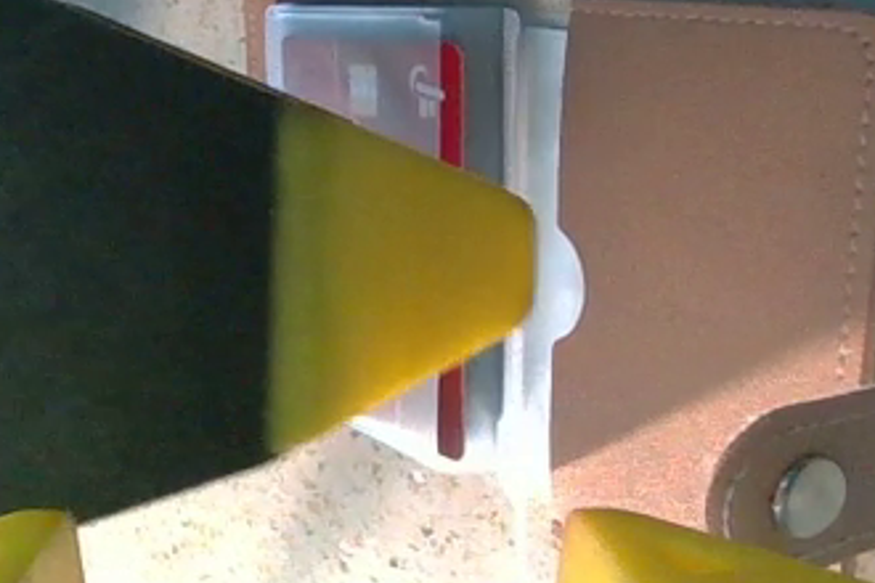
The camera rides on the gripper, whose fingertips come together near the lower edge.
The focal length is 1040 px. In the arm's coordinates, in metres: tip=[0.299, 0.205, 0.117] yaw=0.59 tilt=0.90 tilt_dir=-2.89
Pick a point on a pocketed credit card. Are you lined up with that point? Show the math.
Pocketed credit card: pixel (446, 102)
Where the gripper would land if it went straight down: (803, 329)
Offset right in the picture: about -0.071 m
Offset up in the picture: about 0.027 m
Picture right, in the arm's axes = (cos(yaw), sin(yaw)) = (cos(0.59), sin(0.59)) = (0.831, 0.556)
Picture up, in the arm's axes = (-sin(yaw), cos(yaw)) = (-0.556, 0.831)
Move = offset right * picture right + offset up * picture up = -0.071 * (0.831, 0.556) + 0.027 * (-0.556, 0.831) = (-0.074, -0.017) m
New position = tip + move = (0.299, 0.205) + (-0.074, -0.017) = (0.225, 0.188) m
Length of the move = sqrt((-0.074)^2 + (-0.017)^2) = 0.076 m
Lined up (within 0.02 m)? 0.076 >= 0.02, so no
